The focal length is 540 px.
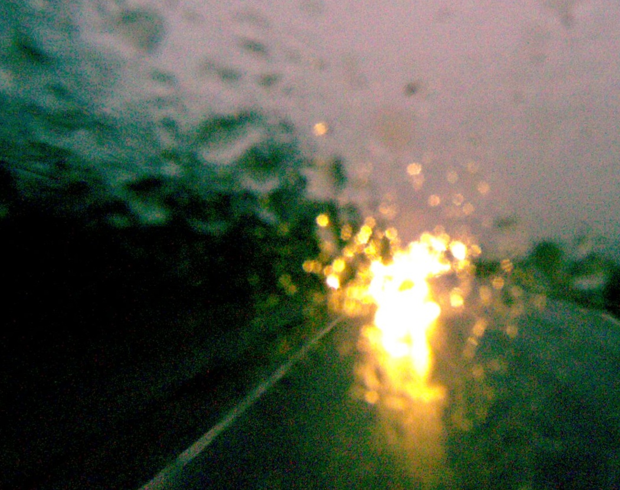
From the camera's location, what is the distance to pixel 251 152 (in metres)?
40.5

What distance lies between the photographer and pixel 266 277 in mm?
29770

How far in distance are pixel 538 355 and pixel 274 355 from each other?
471 cm

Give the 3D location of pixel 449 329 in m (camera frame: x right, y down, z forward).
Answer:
(3.14, 1.90, 11.69)

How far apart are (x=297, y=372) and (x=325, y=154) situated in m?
33.5

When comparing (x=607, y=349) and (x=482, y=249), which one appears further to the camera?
(x=607, y=349)

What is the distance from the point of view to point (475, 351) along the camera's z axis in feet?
28.9

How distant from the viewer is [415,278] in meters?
29.0

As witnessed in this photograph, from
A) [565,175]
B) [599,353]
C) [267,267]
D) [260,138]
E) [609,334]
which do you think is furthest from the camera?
[260,138]

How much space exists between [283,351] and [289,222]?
3360 centimetres

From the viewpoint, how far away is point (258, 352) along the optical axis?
36.3ft

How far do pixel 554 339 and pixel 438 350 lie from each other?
8.39 ft

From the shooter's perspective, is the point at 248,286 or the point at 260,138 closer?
the point at 248,286

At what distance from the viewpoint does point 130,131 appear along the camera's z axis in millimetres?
14800

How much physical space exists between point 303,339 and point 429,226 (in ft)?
32.2

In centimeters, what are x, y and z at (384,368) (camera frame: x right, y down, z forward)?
(113, 183, 786)

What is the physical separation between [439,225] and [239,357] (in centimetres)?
884

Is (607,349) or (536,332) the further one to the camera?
(536,332)

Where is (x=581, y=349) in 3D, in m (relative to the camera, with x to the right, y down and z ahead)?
(4.73, 1.83, 8.64)

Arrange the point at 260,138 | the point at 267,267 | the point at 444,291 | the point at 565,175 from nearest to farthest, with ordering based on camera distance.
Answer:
the point at 565,175, the point at 444,291, the point at 267,267, the point at 260,138

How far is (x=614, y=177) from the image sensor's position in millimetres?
2085

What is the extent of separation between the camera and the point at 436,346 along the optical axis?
960 centimetres

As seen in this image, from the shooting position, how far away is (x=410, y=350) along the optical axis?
365 inches
